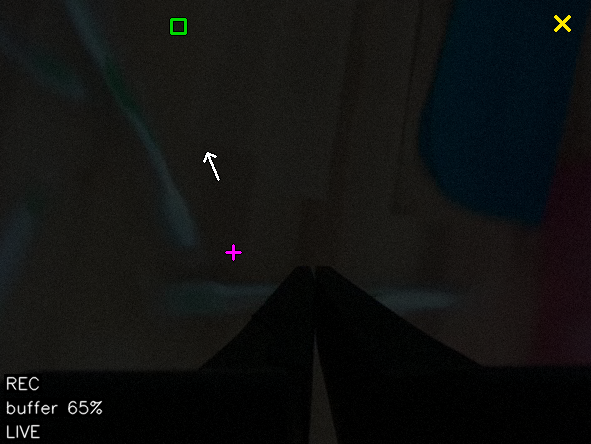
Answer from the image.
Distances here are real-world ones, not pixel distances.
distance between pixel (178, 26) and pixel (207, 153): 2.9 inches
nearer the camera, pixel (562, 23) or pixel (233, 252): pixel (233, 252)
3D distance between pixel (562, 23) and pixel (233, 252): 10.9 inches
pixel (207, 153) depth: 9.1 inches
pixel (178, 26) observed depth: 9.1 inches
